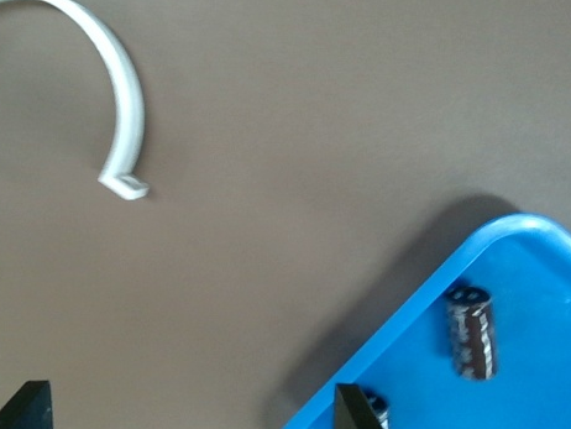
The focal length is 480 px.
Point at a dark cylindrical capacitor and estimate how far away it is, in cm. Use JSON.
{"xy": [470, 314], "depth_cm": 32.0}
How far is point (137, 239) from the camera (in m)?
0.365
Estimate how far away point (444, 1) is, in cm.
29.6
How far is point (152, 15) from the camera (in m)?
0.316
